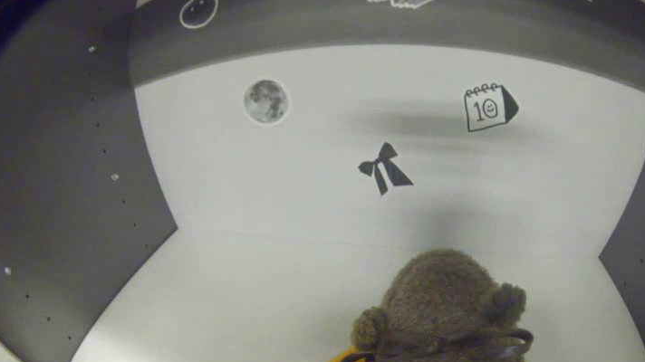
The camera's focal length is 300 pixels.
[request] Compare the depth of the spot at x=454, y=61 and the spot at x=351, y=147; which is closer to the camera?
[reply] spot at x=454, y=61
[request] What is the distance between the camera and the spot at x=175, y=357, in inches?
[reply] 6.4
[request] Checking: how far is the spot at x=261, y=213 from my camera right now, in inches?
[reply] 11.5
